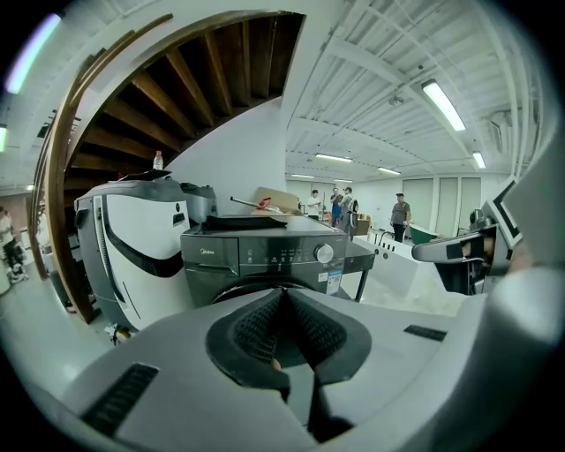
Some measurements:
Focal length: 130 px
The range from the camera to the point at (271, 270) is 43.9 cm.
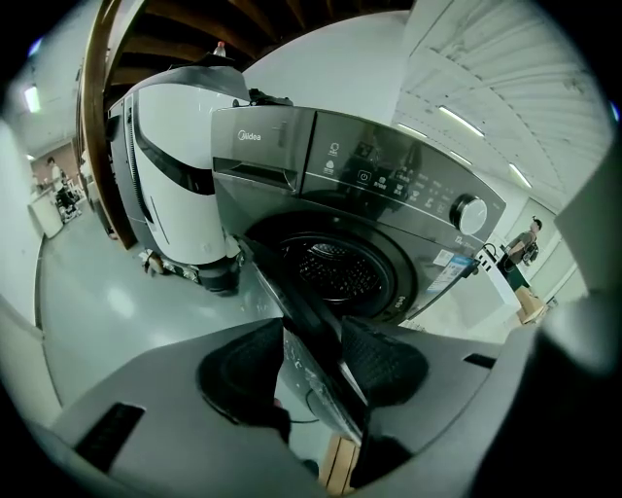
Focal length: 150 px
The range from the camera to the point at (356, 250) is 28.5 cm.
